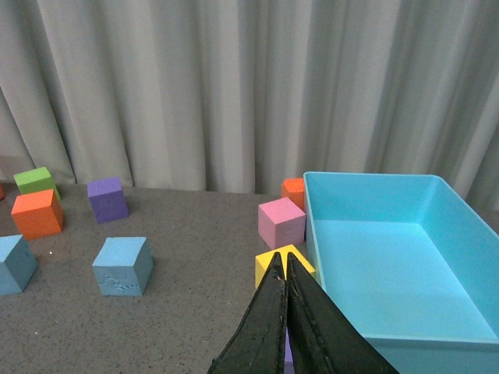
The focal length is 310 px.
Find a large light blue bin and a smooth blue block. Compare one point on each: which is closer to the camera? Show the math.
Large light blue bin: pixel (404, 257), depth ~ 50.8 cm
Smooth blue block: pixel (122, 265), depth ~ 40.7 cm
Depths: 40.7 < 50.8
Answer: smooth blue block
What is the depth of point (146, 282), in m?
0.458
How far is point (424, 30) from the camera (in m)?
0.560
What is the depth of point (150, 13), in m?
0.516
